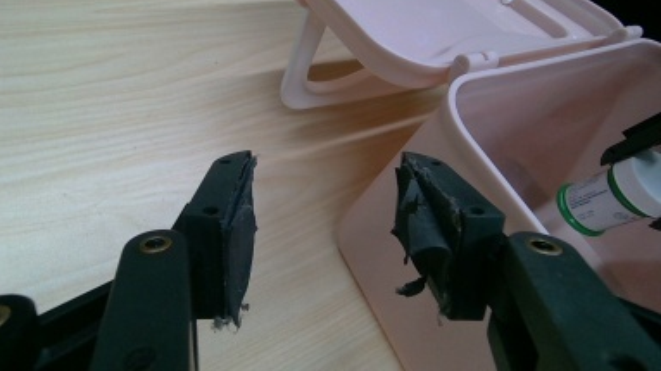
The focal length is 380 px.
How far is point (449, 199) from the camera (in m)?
0.081
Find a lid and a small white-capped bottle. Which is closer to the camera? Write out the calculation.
Lid: at (420, 12), depth ~ 25.9 cm
Small white-capped bottle: at (603, 202), depth ~ 23.5 cm
Compare the depths: 23.5 < 25.9
Answer: small white-capped bottle
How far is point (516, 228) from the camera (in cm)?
11.6
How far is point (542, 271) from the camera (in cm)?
6.1
